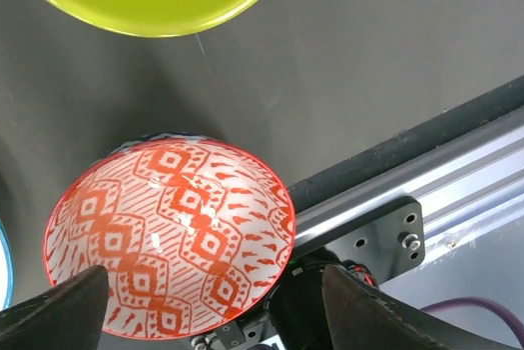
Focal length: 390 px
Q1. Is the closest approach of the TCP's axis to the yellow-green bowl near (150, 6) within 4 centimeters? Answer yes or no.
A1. No

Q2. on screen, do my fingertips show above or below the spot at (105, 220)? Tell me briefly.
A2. In the image, the fingertips are below the spot at (105, 220).

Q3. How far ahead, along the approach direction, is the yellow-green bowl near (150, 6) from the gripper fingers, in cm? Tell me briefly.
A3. 5.8 centimeters ahead.

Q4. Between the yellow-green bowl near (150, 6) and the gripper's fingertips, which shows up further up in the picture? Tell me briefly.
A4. In the picture, the yellow-green bowl near (150, 6) appears further up.

